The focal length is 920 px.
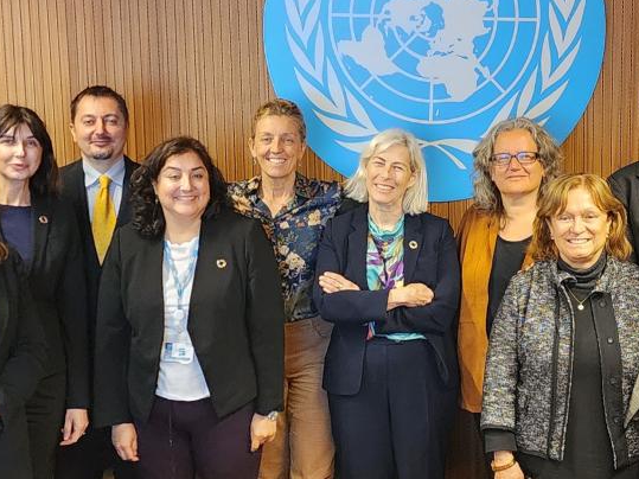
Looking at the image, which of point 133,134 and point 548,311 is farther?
point 133,134

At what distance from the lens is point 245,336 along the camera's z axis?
3.07 m

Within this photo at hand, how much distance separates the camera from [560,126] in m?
3.89

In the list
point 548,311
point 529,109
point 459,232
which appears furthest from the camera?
point 529,109

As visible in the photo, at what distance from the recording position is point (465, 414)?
13.2 feet

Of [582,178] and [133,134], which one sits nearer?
[582,178]

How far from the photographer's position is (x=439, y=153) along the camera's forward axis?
13.0 ft

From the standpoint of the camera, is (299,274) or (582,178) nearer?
(582,178)

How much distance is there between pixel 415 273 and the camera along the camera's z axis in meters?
3.09

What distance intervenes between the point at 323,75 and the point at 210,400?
1.61m

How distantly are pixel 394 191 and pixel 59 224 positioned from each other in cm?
113

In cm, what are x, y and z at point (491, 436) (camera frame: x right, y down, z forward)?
(51, 59, 270)

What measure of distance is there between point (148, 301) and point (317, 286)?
546 millimetres

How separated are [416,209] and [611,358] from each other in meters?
0.89

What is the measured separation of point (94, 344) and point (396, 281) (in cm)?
103

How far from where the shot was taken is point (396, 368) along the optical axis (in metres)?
3.07

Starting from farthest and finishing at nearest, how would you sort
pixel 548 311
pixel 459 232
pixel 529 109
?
pixel 529 109
pixel 459 232
pixel 548 311

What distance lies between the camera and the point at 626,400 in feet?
8.55

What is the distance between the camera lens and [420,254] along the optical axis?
10.2 feet

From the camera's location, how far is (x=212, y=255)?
304 centimetres

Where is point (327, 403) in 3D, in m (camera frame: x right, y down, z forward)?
(0.03, 0.59, 3.32)

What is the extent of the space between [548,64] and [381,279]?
1.37 metres

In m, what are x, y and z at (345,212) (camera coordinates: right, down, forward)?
(0.09, -0.09, 3.23)
